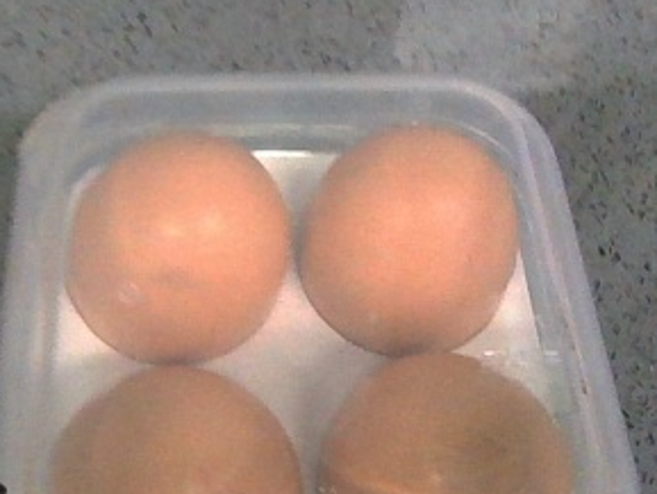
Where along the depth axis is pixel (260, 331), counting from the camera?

Approx. 0.161 metres.

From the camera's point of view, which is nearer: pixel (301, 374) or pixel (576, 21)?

Pixel (301, 374).

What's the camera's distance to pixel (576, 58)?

Approx. 0.261 metres.

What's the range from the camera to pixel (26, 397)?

Approx. 0.140 metres.

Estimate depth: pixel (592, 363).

Approx. 0.151 metres.

